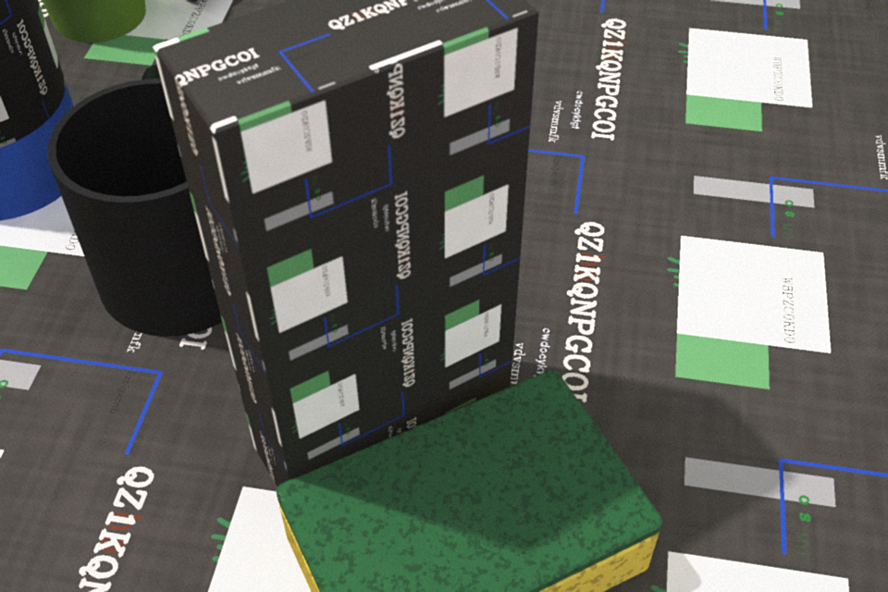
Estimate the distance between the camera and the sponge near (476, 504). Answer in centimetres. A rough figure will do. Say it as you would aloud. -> Thirty-five centimetres
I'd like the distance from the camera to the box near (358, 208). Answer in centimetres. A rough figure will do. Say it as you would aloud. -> Twenty-nine centimetres
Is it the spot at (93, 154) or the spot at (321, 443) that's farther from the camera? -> The spot at (93, 154)
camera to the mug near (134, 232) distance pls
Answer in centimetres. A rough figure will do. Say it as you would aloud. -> Forty centimetres
